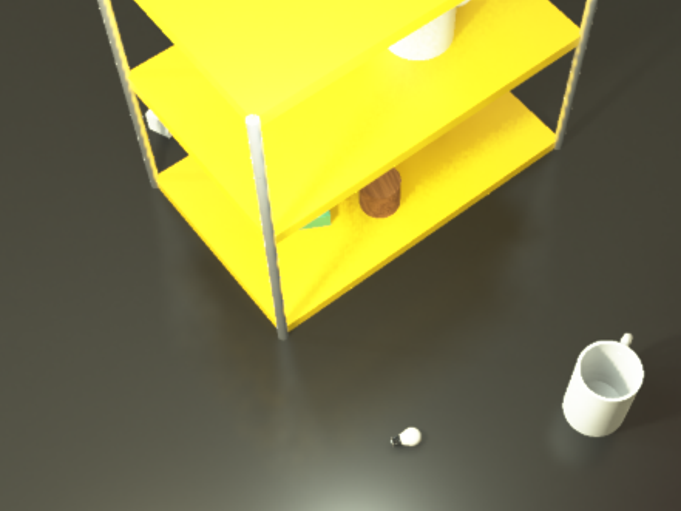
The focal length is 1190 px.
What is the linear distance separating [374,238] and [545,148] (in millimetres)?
268

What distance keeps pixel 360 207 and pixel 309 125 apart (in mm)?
221

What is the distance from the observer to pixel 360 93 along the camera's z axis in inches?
53.42

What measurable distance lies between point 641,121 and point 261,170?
686mm

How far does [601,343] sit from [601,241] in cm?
22.7

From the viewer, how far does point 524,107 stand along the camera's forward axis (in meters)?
1.61

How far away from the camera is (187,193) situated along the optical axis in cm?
154.7

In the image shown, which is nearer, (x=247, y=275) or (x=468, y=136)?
(x=247, y=275)

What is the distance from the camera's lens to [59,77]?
1.67 m

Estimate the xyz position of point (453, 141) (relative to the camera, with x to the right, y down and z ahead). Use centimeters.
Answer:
(15.0, -15.2, 158.0)

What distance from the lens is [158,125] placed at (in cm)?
160.0

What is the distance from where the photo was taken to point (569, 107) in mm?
1509

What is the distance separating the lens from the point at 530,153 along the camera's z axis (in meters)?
1.57

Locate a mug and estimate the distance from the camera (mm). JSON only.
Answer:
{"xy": [606, 380], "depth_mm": 1408}

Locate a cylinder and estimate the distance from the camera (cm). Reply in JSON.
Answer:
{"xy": [382, 195], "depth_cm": 148.2}

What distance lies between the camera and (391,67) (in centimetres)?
137.5

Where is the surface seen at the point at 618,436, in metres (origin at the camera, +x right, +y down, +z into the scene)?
(0.327, 0.213, 1.385)
